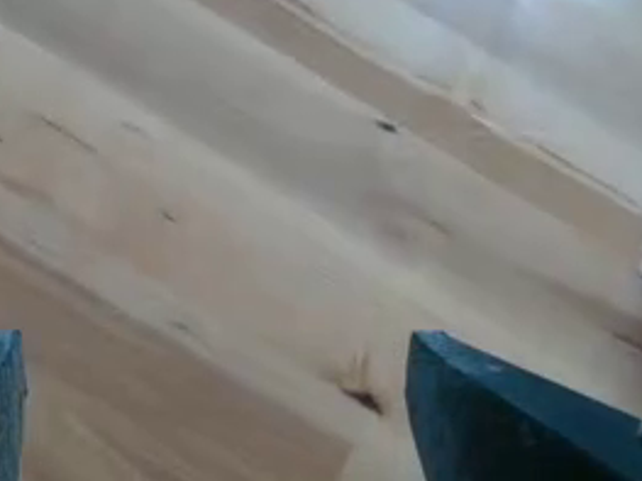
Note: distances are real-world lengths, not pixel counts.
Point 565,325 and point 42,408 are 6.5 in apart.
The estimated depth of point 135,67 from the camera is 9.6 in.
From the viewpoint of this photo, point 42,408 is 8.1 in away.
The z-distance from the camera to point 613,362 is 10.8 in.
